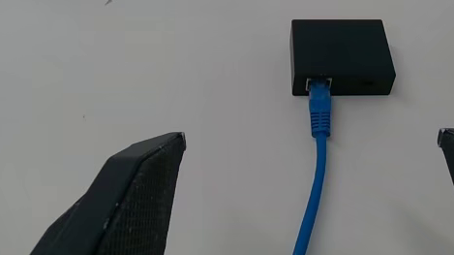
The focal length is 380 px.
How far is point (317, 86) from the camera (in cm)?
20.2
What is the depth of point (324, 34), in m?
0.22
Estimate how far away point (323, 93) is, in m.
0.20
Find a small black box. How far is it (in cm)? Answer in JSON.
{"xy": [343, 50], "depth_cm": 21.0}
